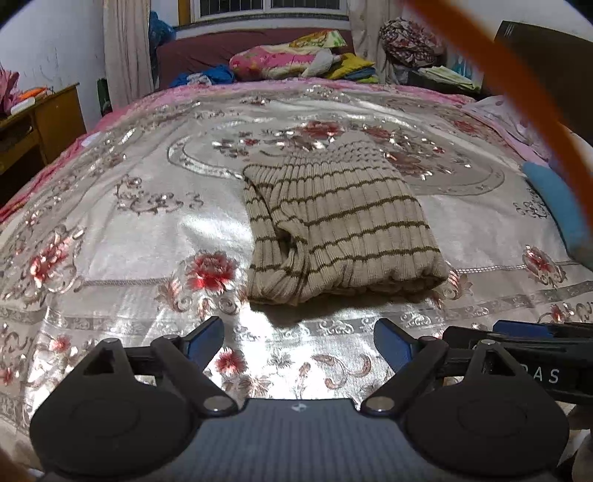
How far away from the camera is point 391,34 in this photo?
142.3cm

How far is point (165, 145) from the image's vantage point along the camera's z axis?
47.6 centimetres

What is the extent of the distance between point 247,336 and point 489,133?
0.99m

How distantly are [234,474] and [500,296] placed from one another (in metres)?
0.30

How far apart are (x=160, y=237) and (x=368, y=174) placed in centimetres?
23.3

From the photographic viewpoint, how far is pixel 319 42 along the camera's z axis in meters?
1.50

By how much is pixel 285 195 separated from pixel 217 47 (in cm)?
216.2

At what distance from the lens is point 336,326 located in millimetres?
219

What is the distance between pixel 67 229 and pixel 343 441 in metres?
0.45

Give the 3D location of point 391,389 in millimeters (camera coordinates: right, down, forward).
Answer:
(25, 35, 65)

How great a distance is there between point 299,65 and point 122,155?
4.561ft

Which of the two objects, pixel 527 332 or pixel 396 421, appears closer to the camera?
pixel 396 421

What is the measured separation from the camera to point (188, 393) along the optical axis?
0.06m

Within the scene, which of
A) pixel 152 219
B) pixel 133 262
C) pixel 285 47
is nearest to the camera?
pixel 133 262

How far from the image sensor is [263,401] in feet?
0.20

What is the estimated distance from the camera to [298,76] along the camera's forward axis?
1.46 metres

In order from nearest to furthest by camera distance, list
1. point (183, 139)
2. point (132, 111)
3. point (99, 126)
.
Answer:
1. point (183, 139)
2. point (99, 126)
3. point (132, 111)

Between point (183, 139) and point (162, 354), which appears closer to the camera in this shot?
point (162, 354)

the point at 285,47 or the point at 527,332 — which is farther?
the point at 285,47

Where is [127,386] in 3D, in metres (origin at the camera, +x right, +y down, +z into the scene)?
(-0.046, 0.034, 0.057)

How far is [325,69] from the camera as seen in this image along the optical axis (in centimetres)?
144.3

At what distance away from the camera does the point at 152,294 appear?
0.768 ft

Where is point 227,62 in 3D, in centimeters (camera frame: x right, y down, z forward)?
(-55.1, -148.8, 166.6)
